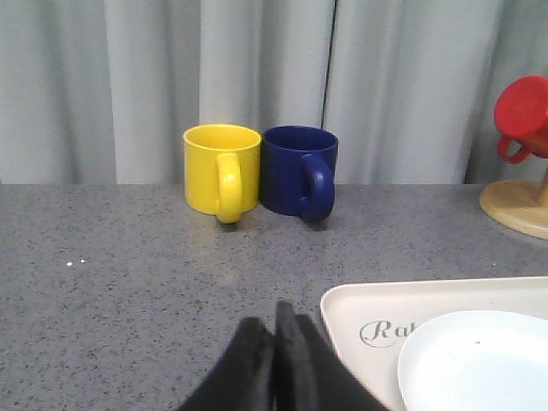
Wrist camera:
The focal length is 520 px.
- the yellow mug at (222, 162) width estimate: 83 millimeters
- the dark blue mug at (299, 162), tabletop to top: 80 millimeters
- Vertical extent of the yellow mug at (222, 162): 79 millimeters
